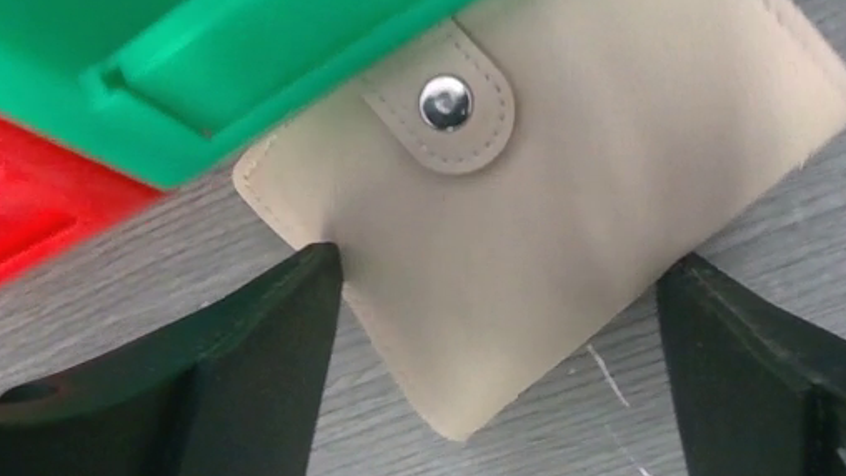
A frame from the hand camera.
1. The card holder near (x=656, y=85): how far in front of the fingers, along the direction the hand points? Answer in a sentence.
In the gripper's forward direction, the gap from the tips to the card holder near (x=656, y=85) measures 2 cm.
2. The card holder near (x=656, y=85) is on the left or the right of the end effector? Answer in a sentence.
To grasp the card holder near (x=656, y=85), the jaws have to slide right.
